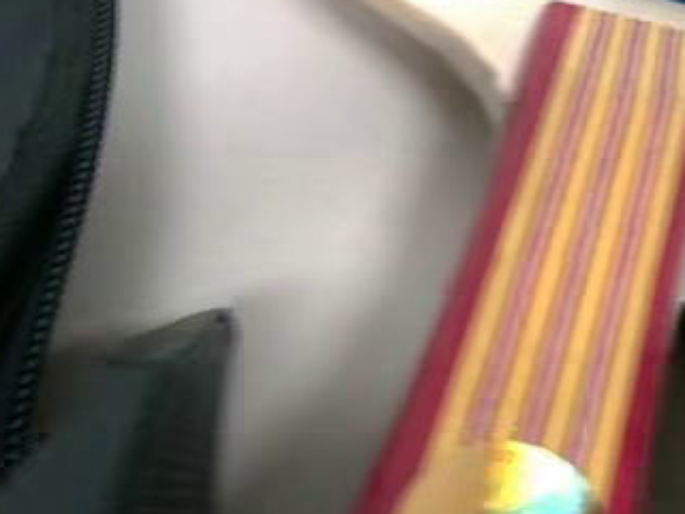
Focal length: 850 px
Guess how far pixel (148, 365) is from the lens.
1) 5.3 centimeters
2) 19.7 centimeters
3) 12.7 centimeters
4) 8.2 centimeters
4
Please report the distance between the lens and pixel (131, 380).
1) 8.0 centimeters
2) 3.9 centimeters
1
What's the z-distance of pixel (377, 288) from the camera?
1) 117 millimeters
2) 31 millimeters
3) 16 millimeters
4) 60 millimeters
1
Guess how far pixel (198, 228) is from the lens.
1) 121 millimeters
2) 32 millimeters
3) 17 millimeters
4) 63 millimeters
1
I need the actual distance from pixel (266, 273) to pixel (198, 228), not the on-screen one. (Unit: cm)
1.2 centimeters
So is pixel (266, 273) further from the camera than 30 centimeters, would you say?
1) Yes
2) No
2
